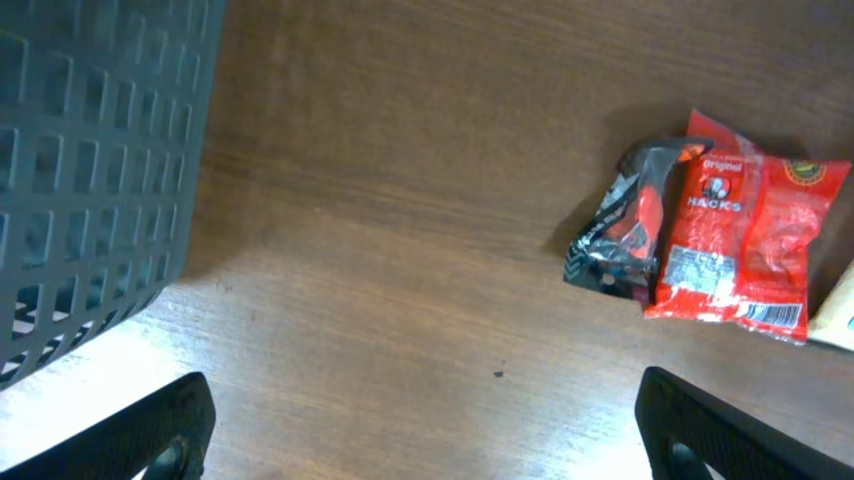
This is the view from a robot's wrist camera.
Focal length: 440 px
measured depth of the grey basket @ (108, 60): 22 cm.
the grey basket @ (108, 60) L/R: Left.
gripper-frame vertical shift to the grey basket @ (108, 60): Up 6 cm.
